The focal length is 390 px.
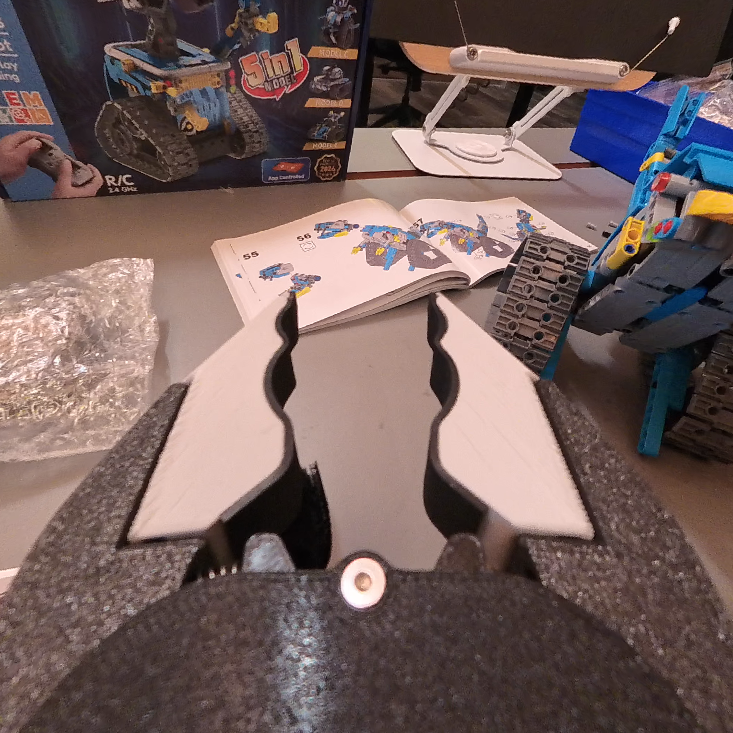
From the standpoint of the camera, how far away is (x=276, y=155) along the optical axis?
382 millimetres

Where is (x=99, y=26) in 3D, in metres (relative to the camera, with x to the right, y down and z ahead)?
(-0.193, -0.247, 0.257)

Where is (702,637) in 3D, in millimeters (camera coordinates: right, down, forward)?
(43, 34, 53)

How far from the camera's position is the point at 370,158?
494 mm

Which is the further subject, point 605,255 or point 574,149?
point 574,149

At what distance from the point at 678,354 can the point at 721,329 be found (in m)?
0.05

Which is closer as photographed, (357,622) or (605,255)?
(357,622)

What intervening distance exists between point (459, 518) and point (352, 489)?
136 millimetres

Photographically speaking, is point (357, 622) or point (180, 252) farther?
point (180, 252)

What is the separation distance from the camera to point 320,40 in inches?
12.31

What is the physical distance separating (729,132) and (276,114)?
0.52 meters

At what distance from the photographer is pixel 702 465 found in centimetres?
24.0

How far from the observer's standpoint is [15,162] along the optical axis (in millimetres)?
306

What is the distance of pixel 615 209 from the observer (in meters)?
0.48

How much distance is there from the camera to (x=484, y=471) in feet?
0.24

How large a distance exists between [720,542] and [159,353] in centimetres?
33.4

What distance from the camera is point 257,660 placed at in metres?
0.05

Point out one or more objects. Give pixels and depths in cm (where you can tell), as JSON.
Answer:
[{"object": "white metal stand", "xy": [478, 151], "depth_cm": 52.8}, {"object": "crumpled clear plastic bag", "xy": [22, 360]}, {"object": "dark blue cardboard kit box", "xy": [147, 36], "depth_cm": 27.1}, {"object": "open white instruction booklet", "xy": [371, 260], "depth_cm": 30.5}, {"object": "grey worktop", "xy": [356, 395], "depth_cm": 24.3}]
